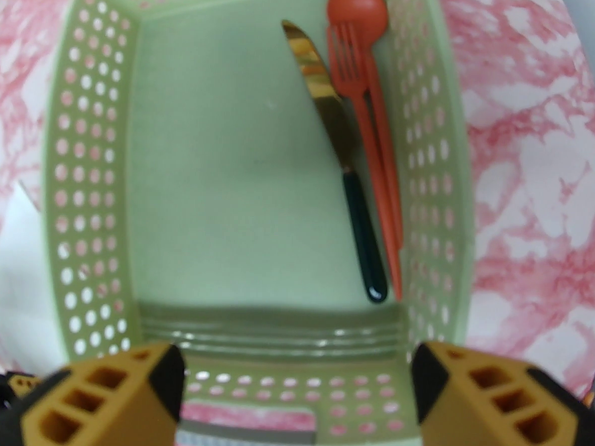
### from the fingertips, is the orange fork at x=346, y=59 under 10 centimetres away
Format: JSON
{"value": false}

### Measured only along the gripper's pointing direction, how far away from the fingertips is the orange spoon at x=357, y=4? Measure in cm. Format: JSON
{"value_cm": 16.9}

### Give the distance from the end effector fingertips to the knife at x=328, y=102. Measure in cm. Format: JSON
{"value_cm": 15.7}

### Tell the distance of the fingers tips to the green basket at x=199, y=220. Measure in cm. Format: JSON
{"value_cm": 14.6}

